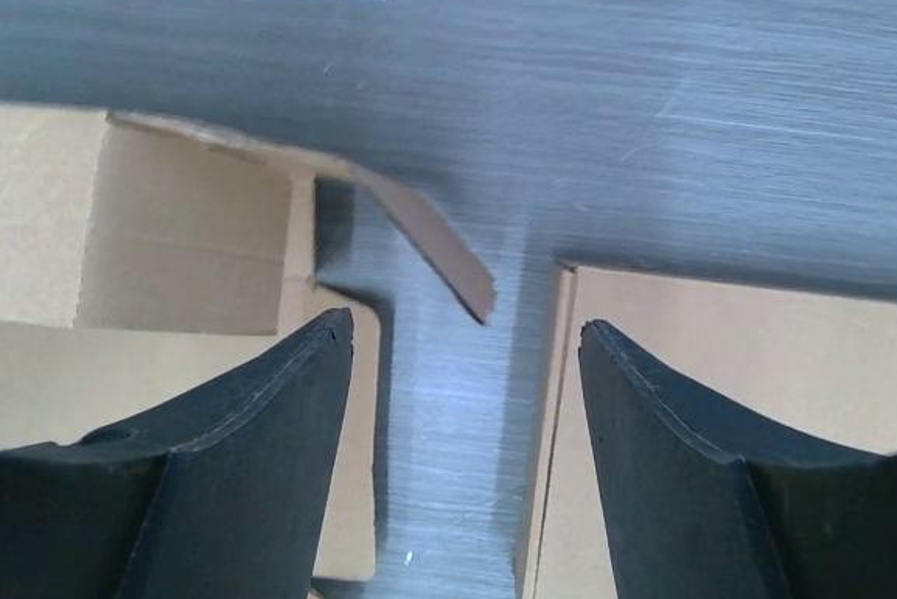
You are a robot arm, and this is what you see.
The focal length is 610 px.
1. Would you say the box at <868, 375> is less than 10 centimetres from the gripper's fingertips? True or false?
false
